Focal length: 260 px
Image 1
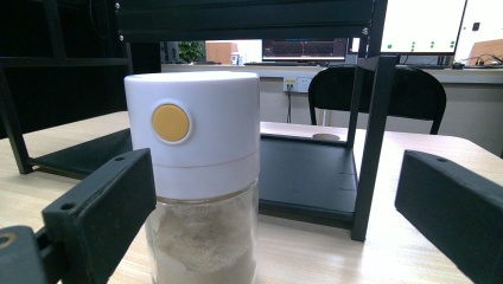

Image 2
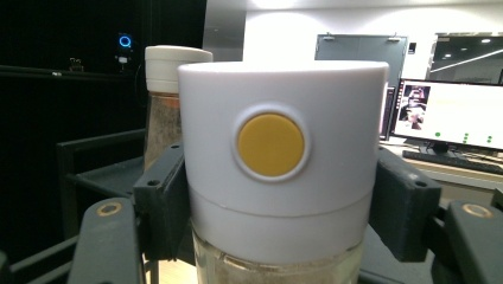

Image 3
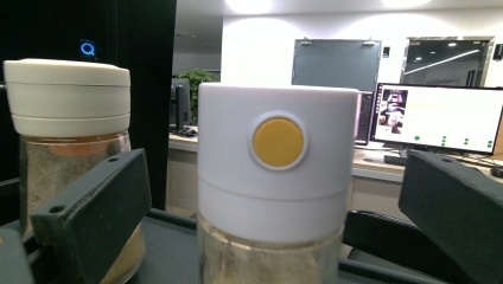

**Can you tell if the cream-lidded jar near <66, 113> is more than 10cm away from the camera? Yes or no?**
Yes

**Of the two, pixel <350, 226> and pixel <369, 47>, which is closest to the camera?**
Of pixel <350, 226> and pixel <369, 47>, the lower depth value goes to pixel <350, 226>.

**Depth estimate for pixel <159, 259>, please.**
In camera coordinates, pixel <159, 259> has a depth of 20cm.

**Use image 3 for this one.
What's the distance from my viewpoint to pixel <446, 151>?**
The distance between the lens and pixel <446, 151> is 149cm.

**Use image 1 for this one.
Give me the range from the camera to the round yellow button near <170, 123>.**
The camera is separated from the round yellow button near <170, 123> by 9cm.

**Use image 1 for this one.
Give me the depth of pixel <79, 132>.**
The distance from the camera to pixel <79, 132> comes out to 49cm.

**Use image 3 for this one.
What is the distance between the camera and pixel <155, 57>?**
The z-distance from the camera to pixel <155, 57> is 144cm.

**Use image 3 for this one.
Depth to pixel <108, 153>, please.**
As far as I can tell, pixel <108, 153> is 15cm from the camera.

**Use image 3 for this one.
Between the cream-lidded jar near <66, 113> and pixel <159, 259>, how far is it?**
The distance of pixel <159, 259> from the cream-lidded jar near <66, 113> is about 13cm.

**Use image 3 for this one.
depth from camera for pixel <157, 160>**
The z-distance from the camera to pixel <157, 160> is 151cm.

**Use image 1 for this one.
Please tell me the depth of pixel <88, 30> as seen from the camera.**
From the lens, pixel <88, 30> is about 144cm away.

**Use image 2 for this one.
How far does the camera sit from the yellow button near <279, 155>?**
The camera is separated from the yellow button near <279, 155> by 5cm.

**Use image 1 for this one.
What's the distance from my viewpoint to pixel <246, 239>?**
The picture puts pixel <246, 239> at a depth of 12cm.

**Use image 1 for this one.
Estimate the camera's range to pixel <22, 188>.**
From the lens, pixel <22, 188> is about 29cm away.

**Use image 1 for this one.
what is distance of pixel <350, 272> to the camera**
The range from the camera to pixel <350, 272> is 17cm.

